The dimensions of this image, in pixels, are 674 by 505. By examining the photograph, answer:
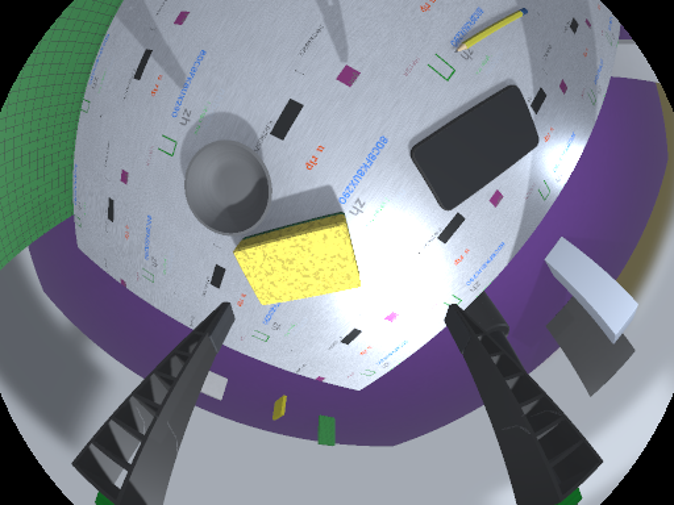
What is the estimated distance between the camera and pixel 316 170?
0.632 feet

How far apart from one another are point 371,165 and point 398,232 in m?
0.073

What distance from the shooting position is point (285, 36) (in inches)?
5.03

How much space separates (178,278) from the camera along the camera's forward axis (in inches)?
9.96

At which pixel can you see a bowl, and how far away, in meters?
(228, 187), 0.194 meters

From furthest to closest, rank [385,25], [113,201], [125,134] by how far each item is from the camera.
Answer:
[113,201]
[125,134]
[385,25]

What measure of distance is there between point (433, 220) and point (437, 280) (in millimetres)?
81

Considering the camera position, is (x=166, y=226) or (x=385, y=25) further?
(x=166, y=226)

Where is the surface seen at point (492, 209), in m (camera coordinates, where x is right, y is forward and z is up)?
(0.174, 0.209, 0.048)

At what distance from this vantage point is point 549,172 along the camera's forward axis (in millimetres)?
181

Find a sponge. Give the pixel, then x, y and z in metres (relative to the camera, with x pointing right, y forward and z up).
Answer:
[300, 259], at (-0.033, 0.204, -0.007)

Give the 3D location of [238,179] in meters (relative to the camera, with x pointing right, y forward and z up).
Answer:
(-0.091, 0.190, 0.068)

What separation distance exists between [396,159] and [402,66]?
89 millimetres

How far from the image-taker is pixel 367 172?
0.637 ft

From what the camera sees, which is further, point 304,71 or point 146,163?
point 146,163

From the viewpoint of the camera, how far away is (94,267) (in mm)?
1373

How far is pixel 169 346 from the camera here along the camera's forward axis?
189.1 cm

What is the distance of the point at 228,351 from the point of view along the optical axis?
6.026 feet

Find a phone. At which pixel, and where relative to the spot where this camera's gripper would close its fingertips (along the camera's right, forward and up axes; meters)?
(475, 146), offset (0.128, 0.064, 0.130)

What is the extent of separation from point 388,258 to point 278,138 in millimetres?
163
